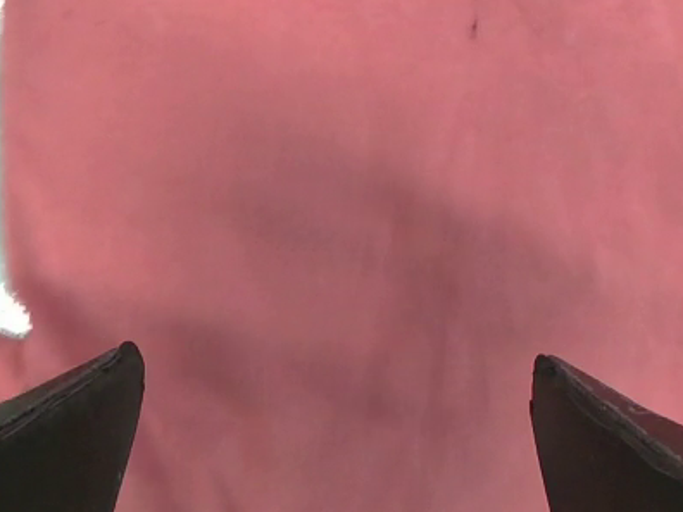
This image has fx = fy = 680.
What's the camera's distance to point column 568, row 176?
A) 22.1 centimeters B) 36.9 centimeters C) 61.7 centimeters D) 102.9 centimeters
A

What's the camera's distance to point column 237, row 49?
A) 42.3 centimeters B) 19.3 centimeters
B

What's the camera's distance to point column 399, row 106?
A) 20.5 centimeters B) 10.7 centimeters C) 5.5 centimeters D) 2.9 centimeters
A

What's the camera's distance to point column 6, row 147?
A) 9.9 centimeters B) 18.5 centimeters
B

What's the camera's distance to point column 437, row 324?
A) 45.8 centimeters B) 22.1 centimeters C) 31.8 centimeters D) 65.9 centimeters
B

What's the camera's distance to point column 297, row 480?
A) 22.1 centimeters B) 13.5 centimeters
A

Tell me the distance from the viewpoint to point column 621, row 280.
A) 40.3 centimeters B) 23.3 centimeters
B

If you stretched a string from point column 297, row 480 straight to point column 621, row 280, how long would it be?
A) 7.8 centimeters B) 13.1 centimeters
B

